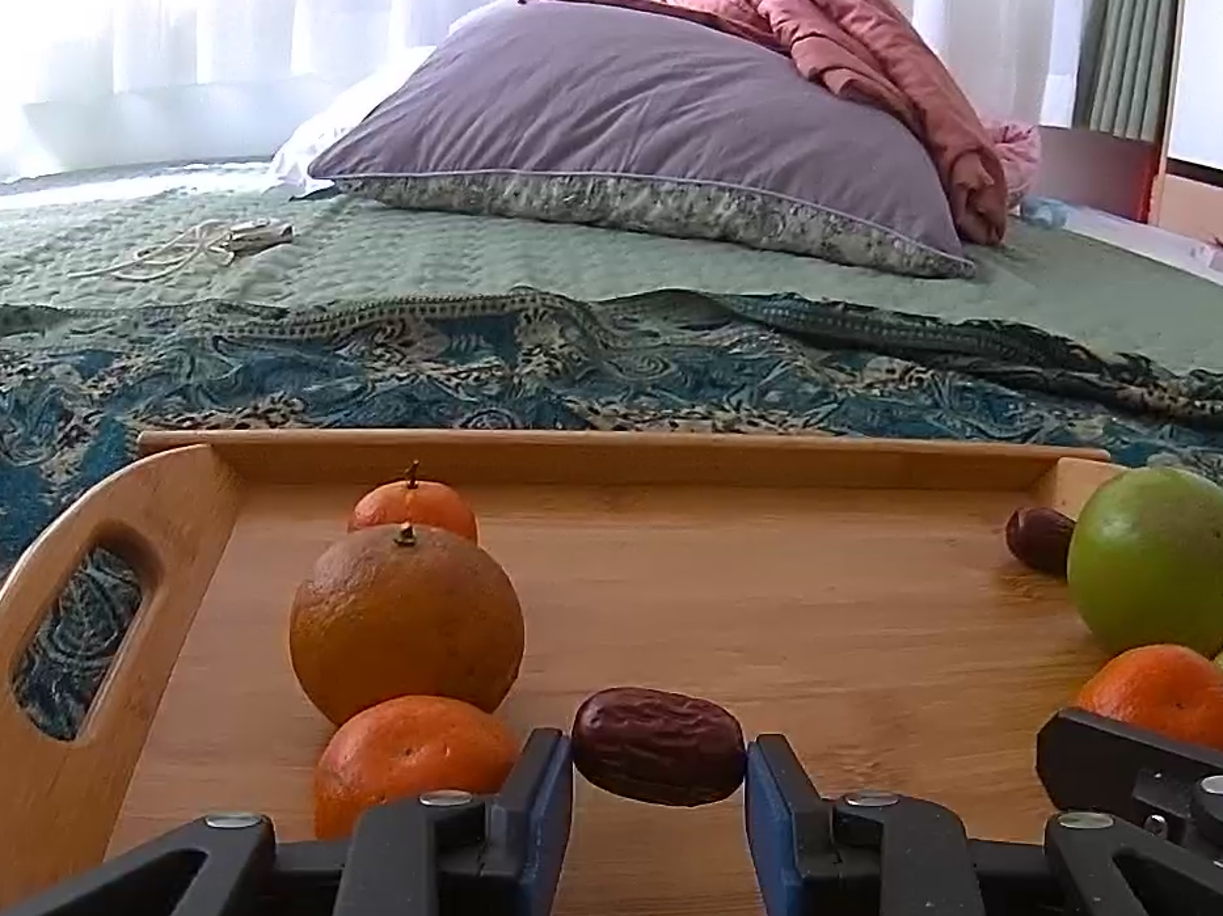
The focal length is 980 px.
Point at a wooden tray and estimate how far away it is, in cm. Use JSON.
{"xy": [13, 742], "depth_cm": 16.2}
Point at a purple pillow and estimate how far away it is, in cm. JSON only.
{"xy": [645, 131], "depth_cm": 90.9}
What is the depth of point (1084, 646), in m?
0.27
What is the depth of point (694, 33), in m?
1.00
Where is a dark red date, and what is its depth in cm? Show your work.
Location: (658, 746)
Endpoints: (650, 804), (666, 691)
Apparent size = sqrt((666 - 650)**2 + (804 - 691)**2) = 114 px
Actual size ~ 1.9 cm
Distance = focal length * actual size / apparent size = 980 * 1.9 / 114 = 16.3 cm
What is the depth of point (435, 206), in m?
0.97
